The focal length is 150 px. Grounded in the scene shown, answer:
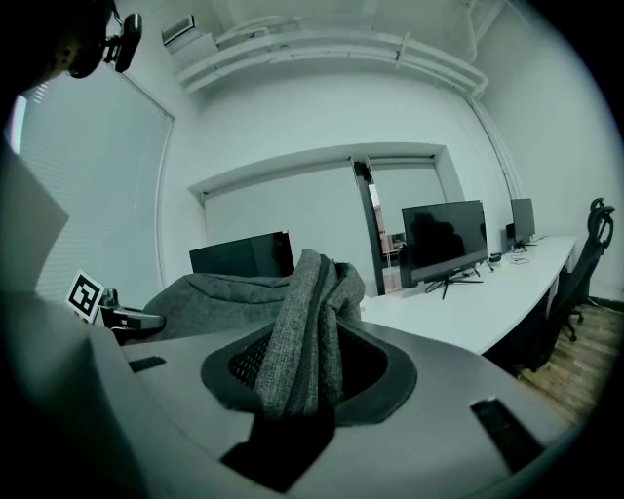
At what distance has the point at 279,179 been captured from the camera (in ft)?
3.443

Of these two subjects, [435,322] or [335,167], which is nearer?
[435,322]

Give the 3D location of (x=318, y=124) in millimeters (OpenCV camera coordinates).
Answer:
(47, -905, 893)

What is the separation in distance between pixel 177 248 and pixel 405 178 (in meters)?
1.815

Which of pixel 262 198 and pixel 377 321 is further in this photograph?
pixel 262 198

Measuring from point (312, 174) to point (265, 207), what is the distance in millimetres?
424

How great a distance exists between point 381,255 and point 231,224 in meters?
1.186

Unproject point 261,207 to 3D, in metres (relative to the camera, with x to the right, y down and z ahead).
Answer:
(-0.374, -0.306, 1.051)

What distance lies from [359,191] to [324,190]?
0.845ft

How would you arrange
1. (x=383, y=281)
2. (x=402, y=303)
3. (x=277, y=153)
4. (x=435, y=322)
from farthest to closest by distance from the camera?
(x=383, y=281) > (x=277, y=153) > (x=402, y=303) > (x=435, y=322)

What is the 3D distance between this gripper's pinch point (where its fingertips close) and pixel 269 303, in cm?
14.3

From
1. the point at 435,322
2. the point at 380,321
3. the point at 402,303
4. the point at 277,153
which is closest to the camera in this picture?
the point at 435,322

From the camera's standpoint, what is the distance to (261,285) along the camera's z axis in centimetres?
25.3

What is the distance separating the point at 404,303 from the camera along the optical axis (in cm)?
63.8

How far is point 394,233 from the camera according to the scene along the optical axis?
1033mm

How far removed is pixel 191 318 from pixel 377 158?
1.403 metres

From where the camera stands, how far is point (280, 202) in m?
1.043

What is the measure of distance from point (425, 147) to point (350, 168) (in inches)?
26.91

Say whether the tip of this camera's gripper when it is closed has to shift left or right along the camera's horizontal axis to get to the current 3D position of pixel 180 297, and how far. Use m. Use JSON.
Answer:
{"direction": "left", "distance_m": 0.258}

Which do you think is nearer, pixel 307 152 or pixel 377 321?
pixel 377 321

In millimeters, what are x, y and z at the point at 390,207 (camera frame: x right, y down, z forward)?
(608, -316, 1041)

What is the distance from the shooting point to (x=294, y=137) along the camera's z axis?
89.8cm

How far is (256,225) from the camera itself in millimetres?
1049

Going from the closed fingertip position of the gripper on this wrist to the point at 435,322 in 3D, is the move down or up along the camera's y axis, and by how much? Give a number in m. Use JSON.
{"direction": "down", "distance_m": 0.221}

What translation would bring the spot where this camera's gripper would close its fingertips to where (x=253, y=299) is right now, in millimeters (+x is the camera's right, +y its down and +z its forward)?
(-93, 37, 131)

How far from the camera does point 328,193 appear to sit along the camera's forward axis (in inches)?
40.31

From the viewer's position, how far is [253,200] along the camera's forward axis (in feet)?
3.467
